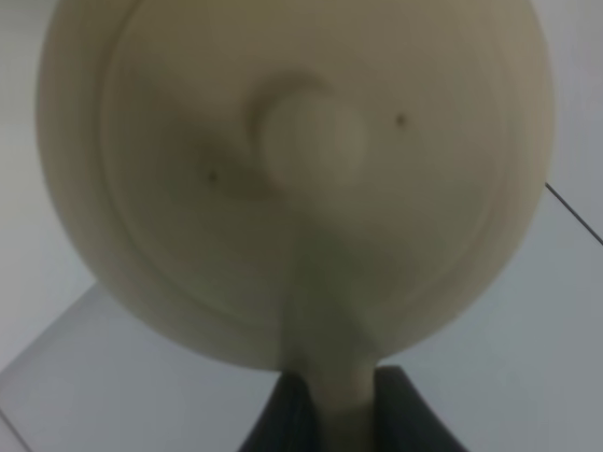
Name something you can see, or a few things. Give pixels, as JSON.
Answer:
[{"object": "brown teapot", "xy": [294, 168]}]

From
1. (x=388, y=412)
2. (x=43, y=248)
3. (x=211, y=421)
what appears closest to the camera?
(x=388, y=412)

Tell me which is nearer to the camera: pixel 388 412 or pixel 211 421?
pixel 388 412

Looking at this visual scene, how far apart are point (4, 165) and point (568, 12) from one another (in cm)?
34.5

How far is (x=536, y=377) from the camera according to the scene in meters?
0.452

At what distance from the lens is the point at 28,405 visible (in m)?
0.527

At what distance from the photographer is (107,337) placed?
0.513m

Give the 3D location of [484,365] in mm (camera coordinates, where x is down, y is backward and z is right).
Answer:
(98, -457, 129)

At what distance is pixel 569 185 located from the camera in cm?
42.7

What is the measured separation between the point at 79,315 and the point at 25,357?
0.057m

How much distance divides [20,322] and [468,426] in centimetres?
32.3

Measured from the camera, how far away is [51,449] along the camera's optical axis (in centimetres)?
52.4

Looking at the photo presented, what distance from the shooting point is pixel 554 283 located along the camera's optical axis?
442 millimetres

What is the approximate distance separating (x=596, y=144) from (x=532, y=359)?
152mm

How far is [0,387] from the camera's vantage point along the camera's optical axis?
1.742 ft

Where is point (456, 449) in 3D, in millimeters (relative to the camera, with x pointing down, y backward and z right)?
(30, -86, 21)

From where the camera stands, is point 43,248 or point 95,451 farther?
point 95,451

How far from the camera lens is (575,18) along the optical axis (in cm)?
41.7
